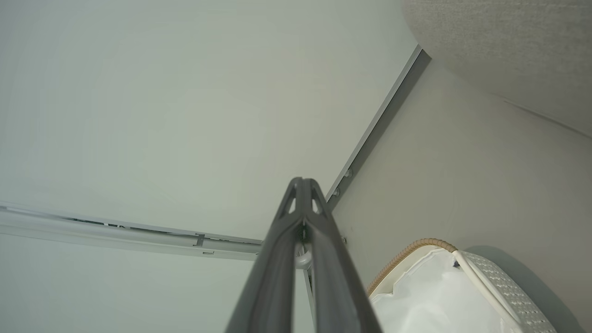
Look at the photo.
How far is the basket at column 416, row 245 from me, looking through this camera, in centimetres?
38.2 cm

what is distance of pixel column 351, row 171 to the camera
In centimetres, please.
87.2 cm

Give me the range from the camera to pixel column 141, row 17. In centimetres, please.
46.6 cm

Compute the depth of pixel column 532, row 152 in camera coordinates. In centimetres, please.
37.7 cm

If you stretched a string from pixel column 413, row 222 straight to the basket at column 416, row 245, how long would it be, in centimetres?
21.1 cm

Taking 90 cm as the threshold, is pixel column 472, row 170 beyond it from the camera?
no

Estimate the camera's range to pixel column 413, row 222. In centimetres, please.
57.2 cm

